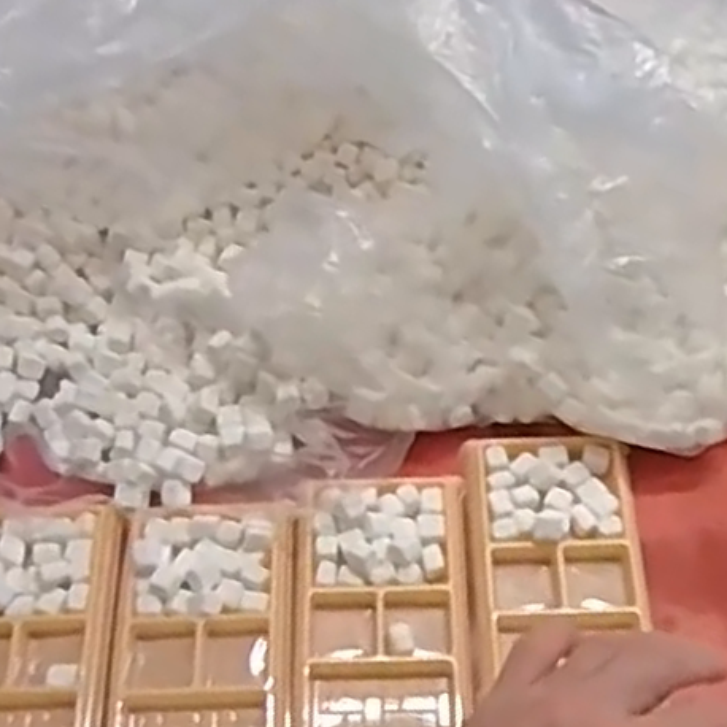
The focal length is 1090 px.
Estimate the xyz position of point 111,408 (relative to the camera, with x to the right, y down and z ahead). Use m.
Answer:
(-0.126, 0.024, 0.546)

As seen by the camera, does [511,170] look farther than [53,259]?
No

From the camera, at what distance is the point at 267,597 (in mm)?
490

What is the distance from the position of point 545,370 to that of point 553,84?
0.132 meters

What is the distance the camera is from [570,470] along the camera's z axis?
20.52 inches

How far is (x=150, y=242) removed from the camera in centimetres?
60.4

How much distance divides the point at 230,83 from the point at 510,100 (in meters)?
0.222

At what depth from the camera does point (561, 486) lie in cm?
51.8

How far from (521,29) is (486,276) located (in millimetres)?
128

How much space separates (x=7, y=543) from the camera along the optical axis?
0.513 metres

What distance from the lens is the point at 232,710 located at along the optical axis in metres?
0.467

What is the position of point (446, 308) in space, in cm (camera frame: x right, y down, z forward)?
(4.2, -2.7, 55.3)

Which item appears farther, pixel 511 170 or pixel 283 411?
pixel 283 411

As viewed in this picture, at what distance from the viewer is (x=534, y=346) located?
53.0 cm

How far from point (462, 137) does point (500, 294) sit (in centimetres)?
10.4

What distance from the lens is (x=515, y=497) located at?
513 millimetres

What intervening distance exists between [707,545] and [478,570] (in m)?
0.111

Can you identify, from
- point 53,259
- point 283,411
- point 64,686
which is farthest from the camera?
point 53,259

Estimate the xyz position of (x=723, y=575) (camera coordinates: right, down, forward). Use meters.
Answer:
(0.168, 0.099, 0.499)

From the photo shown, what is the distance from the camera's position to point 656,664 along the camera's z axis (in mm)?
361

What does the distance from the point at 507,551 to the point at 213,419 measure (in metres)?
0.157

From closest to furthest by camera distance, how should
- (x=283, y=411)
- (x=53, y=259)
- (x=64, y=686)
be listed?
(x=64, y=686)
(x=283, y=411)
(x=53, y=259)
